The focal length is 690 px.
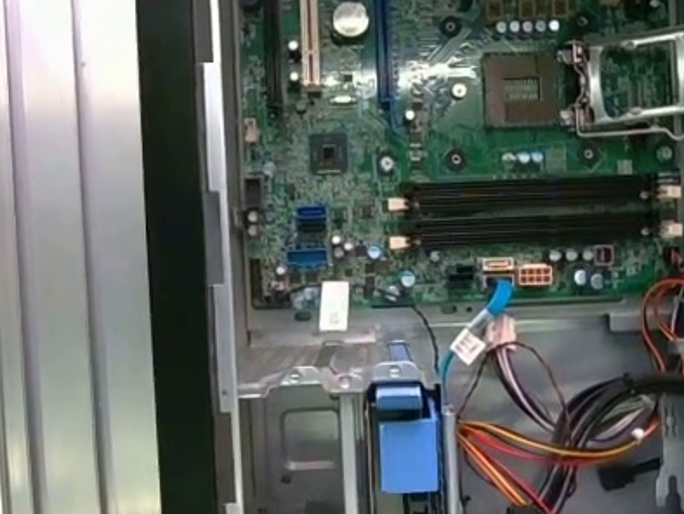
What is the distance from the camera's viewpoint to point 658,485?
1.108 feet

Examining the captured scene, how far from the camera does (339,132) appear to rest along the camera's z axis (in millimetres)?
387

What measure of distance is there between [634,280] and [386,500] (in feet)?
0.694

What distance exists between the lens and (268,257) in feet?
1.272

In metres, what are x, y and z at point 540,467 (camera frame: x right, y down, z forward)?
(0.113, 0.120, 0.381)

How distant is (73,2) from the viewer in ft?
1.361

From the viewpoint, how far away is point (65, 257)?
0.416 metres

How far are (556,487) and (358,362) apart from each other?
132mm

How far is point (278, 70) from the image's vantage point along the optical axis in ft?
1.252

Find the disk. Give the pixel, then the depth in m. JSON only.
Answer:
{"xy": [410, 452], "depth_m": 0.246}

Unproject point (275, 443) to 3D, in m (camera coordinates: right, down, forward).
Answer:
(-0.039, 0.110, 0.404)

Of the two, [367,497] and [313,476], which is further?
[313,476]

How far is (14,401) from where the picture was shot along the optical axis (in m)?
0.417

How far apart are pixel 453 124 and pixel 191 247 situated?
20.1 cm

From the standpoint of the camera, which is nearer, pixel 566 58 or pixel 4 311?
pixel 566 58

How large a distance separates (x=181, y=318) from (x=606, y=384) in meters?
0.229

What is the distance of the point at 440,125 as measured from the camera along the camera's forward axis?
385mm

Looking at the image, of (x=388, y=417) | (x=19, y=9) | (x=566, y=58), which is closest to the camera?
(x=388, y=417)
